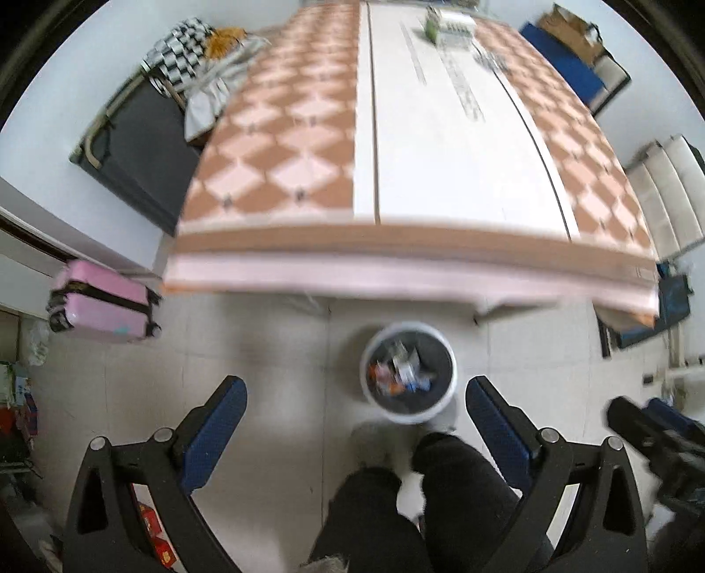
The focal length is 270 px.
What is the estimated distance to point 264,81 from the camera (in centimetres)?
28.1

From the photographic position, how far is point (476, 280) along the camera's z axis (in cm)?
21.7

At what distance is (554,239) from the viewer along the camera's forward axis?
0.207 meters

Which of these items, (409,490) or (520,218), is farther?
(409,490)

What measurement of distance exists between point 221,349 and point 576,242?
1061mm

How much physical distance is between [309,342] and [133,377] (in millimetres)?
933

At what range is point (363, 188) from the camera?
0.744ft

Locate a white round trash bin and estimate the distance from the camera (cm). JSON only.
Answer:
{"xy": [440, 407], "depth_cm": 58.3}

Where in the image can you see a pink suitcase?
[103, 302]

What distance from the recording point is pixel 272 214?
226 millimetres

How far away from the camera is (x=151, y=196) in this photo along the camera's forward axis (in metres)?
0.780

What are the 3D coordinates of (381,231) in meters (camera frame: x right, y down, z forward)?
(0.023, -0.051, 0.217)

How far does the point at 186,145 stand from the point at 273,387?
1025mm

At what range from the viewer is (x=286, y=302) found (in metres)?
0.945

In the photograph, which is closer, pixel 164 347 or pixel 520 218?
pixel 520 218

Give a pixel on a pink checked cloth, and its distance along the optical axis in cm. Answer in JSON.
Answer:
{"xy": [282, 132], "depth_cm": 24.8}

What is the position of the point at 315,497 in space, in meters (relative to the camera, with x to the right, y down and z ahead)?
(-0.138, 0.736, 0.757)

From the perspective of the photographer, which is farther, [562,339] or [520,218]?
[562,339]

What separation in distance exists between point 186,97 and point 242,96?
0.832 meters

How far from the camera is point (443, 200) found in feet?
0.720
